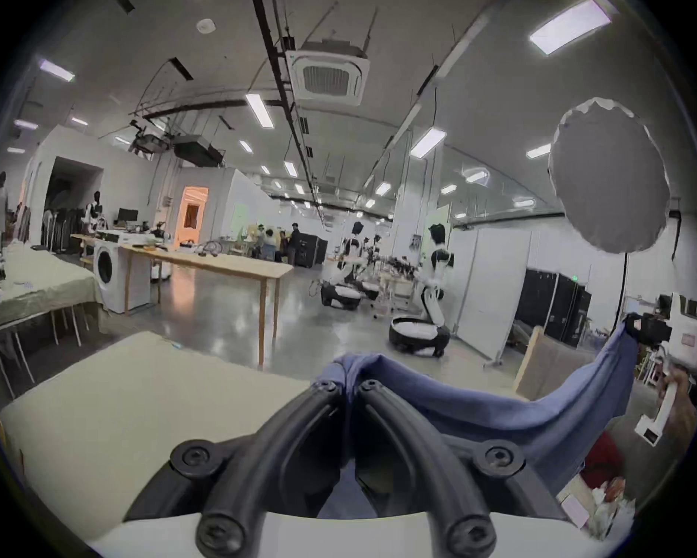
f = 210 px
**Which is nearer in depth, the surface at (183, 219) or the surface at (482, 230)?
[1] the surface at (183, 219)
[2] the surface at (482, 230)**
2

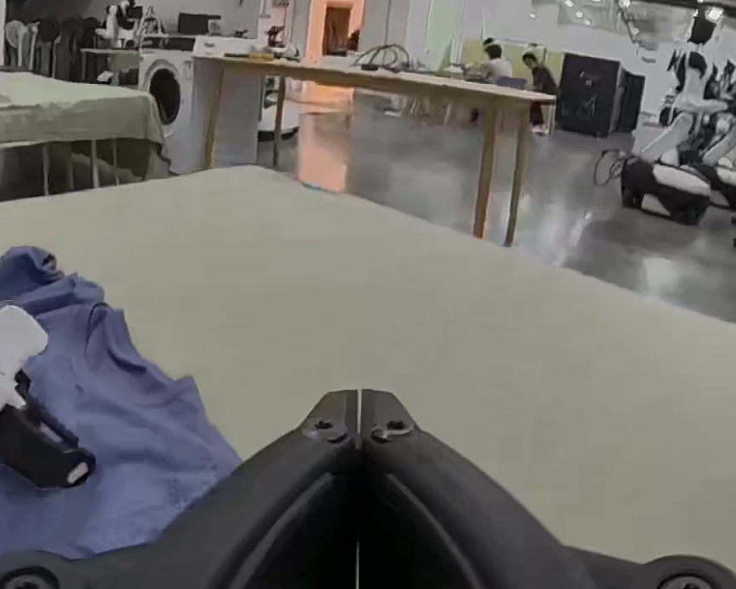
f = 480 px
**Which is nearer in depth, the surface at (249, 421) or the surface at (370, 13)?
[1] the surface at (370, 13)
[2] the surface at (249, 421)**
2

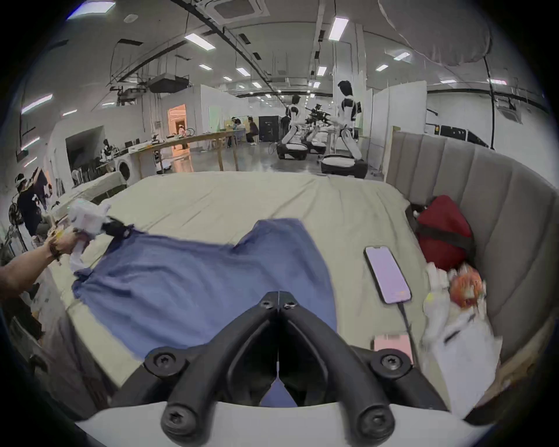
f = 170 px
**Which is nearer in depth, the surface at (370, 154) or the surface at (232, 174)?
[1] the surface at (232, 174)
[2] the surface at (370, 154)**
1

